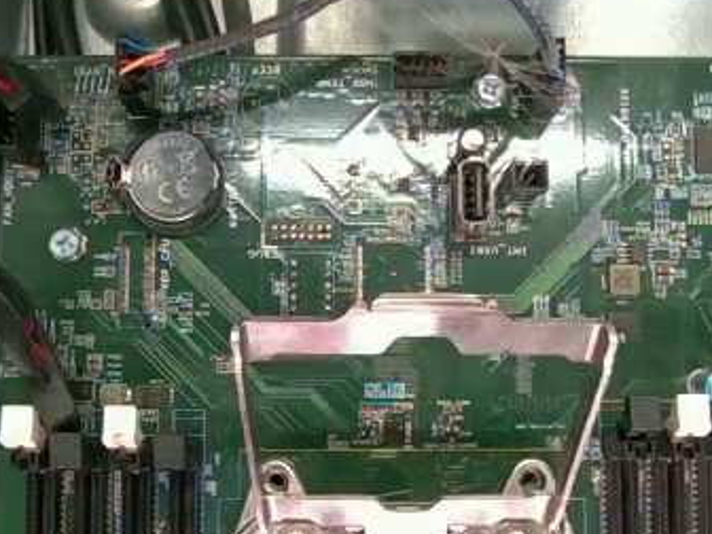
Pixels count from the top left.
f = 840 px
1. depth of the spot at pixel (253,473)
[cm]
16.9
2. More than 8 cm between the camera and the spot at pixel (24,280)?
Yes.
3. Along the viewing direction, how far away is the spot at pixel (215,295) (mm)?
187
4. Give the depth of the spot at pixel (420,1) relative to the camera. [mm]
215
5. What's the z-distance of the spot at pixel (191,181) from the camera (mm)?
185
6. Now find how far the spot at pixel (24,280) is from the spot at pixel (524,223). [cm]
11.2
